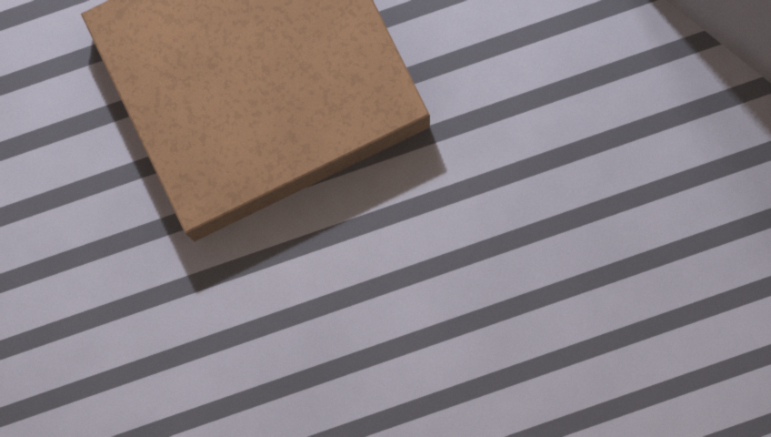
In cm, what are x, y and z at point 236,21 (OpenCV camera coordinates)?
(-6.8, -9.0, 93.6)

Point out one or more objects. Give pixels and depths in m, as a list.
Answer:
- box (254, 96): 0.932 m

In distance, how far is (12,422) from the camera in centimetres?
95.5

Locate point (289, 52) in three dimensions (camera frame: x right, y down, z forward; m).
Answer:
(-0.044, -0.076, 0.933)

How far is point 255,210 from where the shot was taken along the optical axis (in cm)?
95.9

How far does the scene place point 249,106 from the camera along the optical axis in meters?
0.931

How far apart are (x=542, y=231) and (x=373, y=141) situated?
0.094 metres

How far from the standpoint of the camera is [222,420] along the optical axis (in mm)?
953

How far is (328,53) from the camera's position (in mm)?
933

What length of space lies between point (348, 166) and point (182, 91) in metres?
0.087

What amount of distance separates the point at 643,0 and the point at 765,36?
0.273 ft

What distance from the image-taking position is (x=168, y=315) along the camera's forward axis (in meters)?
0.959

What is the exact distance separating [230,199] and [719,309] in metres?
0.233

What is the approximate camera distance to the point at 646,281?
955 millimetres

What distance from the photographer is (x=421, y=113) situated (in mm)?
929
